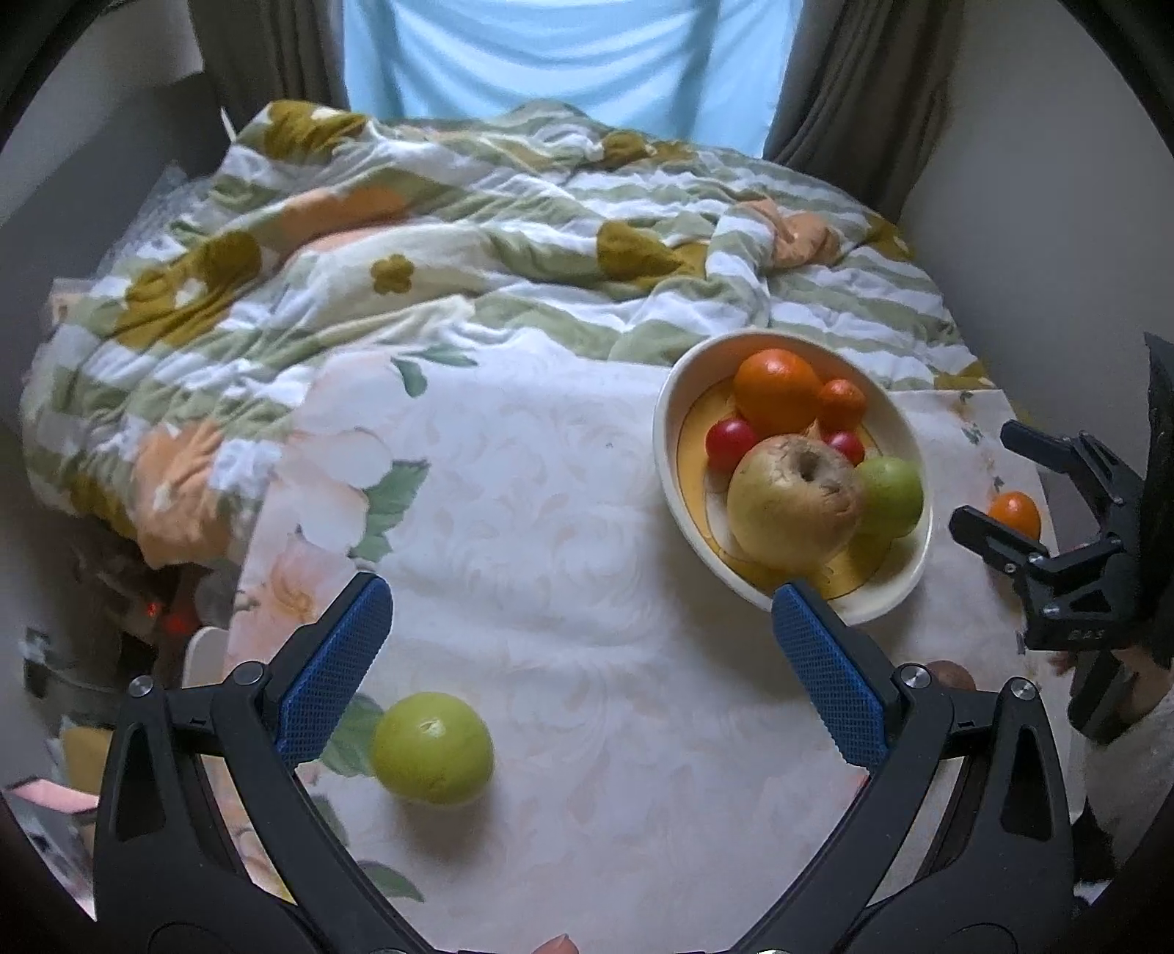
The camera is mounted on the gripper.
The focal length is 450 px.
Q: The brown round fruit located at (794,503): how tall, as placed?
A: 69 millimetres
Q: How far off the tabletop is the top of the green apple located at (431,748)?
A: 48 millimetres
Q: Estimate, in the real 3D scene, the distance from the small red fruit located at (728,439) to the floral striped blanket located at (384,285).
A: 529 millimetres
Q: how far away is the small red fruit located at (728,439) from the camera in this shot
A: 247 millimetres
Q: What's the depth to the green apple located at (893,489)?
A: 211 millimetres
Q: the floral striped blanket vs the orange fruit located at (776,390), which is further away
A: the floral striped blanket
